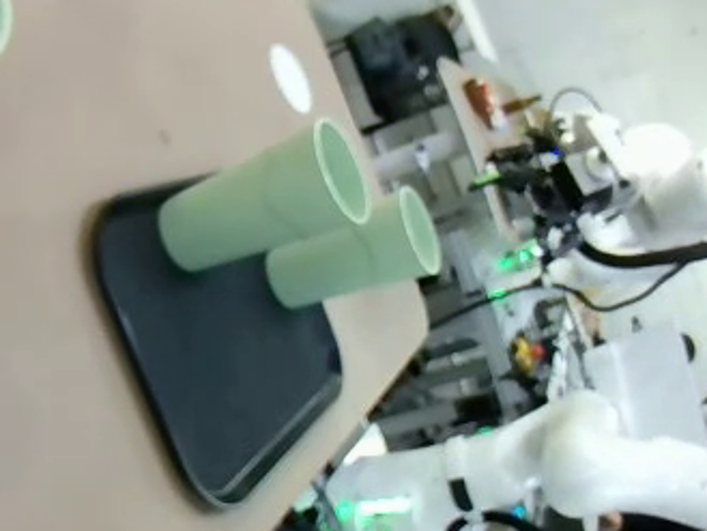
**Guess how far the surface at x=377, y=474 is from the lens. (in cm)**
Maybe 113.2 cm.

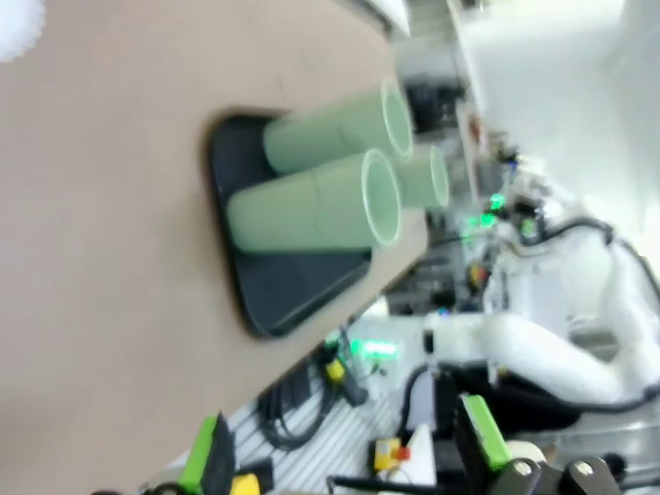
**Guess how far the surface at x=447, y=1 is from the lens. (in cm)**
Maybe 306.7 cm.

